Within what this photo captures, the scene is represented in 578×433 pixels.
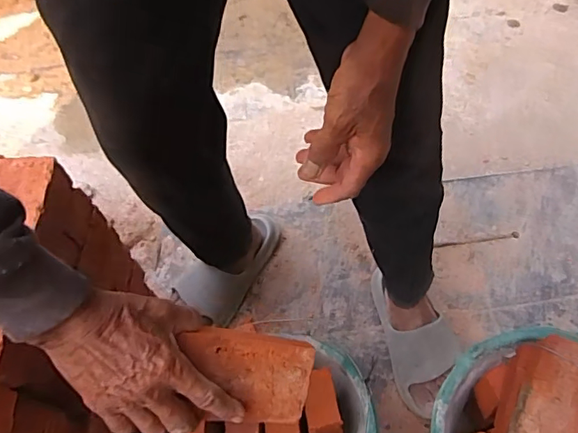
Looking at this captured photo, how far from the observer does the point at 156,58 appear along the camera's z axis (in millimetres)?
456

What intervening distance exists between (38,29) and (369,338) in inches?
45.97

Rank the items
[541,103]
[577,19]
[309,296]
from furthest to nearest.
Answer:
[577,19]
[541,103]
[309,296]

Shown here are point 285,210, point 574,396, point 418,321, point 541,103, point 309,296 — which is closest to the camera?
point 574,396

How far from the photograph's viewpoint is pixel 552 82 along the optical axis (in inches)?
43.48

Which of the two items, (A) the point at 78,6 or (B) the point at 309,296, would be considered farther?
(B) the point at 309,296

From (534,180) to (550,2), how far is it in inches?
24.91

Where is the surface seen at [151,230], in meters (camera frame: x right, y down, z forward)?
(-0.257, 0.031, 0.972)

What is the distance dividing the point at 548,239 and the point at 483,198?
0.15 meters

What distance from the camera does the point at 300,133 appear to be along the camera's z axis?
1.09 meters

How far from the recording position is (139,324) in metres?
0.40

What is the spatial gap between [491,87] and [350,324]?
672 millimetres

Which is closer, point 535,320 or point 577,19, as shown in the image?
point 535,320

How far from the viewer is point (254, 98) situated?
115.6cm

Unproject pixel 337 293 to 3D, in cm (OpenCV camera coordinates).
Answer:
(9.2, 14.2, 84.9)

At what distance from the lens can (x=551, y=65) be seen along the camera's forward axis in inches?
44.85

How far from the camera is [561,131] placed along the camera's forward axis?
1.00 metres

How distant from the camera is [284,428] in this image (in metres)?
0.57

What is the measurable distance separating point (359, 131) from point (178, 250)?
23.98 inches

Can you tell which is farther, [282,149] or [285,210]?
[282,149]

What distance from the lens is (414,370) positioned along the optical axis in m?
0.70

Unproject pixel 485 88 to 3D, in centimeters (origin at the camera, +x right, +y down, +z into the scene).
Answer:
(46.7, -30.1, 109.4)

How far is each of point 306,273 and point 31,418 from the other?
0.51m
